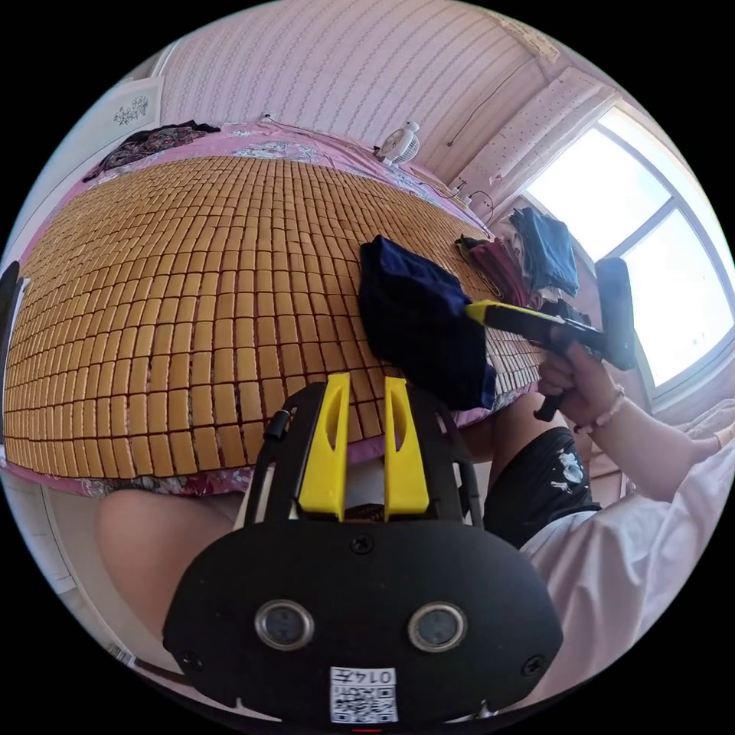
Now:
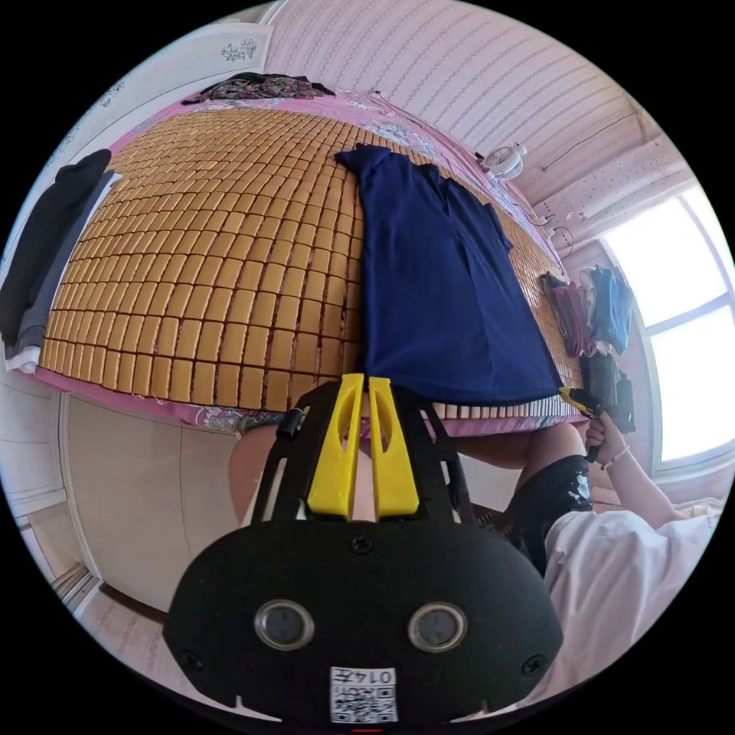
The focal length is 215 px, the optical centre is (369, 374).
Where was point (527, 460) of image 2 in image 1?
[495, 449]
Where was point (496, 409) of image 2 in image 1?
hidden
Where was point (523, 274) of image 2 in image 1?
[427, 244]
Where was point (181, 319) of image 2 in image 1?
moved
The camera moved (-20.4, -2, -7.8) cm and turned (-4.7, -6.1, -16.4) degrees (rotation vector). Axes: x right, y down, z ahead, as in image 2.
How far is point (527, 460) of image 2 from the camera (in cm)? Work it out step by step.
Match in image 1: (495, 449)
Lens distortion: too large to triangulate
Depth by eye ≈ 61.5 cm
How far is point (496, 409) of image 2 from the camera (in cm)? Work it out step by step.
Match in image 1: hidden, so can't triangulate
Depth by eye ≈ 40.4 cm
